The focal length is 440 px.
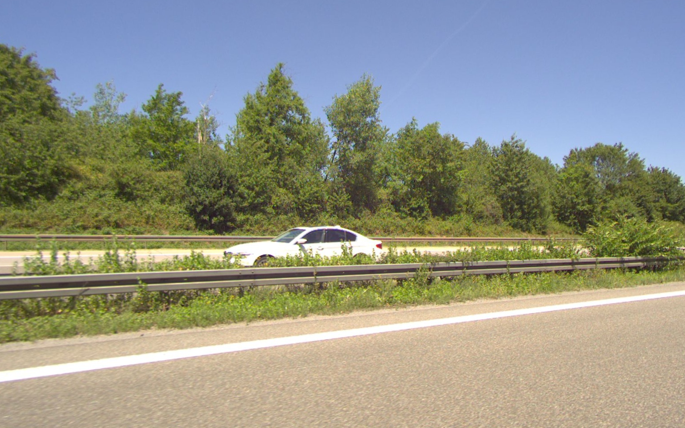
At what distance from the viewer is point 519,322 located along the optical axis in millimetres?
6699

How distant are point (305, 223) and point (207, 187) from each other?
25.3ft

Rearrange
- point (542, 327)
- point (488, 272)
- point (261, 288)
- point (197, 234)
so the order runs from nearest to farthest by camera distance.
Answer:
point (542, 327), point (261, 288), point (488, 272), point (197, 234)

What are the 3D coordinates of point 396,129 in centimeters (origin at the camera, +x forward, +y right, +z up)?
(4645, 570, 855)

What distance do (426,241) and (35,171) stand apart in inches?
938

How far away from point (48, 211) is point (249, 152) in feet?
41.6

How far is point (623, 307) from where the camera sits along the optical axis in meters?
7.87

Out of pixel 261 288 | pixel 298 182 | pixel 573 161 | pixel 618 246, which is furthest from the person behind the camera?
pixel 573 161

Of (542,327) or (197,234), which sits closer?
(542,327)

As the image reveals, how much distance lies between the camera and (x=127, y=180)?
2886 centimetres

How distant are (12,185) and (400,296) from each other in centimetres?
2575

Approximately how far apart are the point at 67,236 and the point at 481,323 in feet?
72.1

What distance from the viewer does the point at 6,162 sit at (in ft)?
84.2

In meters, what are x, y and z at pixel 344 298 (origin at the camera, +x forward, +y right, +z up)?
(8.02, 0.04, -1.48)

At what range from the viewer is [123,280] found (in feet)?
22.3

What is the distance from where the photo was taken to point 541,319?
6.80m

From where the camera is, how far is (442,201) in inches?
1669

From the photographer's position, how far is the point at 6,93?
27096mm

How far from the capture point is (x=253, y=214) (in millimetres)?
31069

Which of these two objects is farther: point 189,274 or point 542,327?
point 189,274

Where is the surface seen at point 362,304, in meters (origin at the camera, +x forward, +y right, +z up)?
(7.82, 0.36, -1.55)

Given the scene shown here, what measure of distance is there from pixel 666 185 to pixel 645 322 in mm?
80795

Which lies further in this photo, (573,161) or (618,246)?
(573,161)
